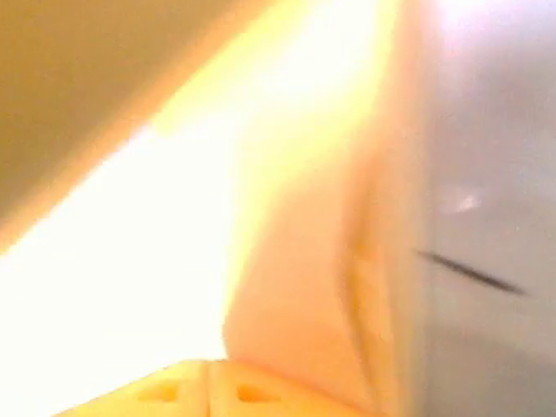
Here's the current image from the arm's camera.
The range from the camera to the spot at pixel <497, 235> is 6.5 cm.
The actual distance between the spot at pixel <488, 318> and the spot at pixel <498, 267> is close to 0.5 cm.
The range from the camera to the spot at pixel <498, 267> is 6.5 cm.
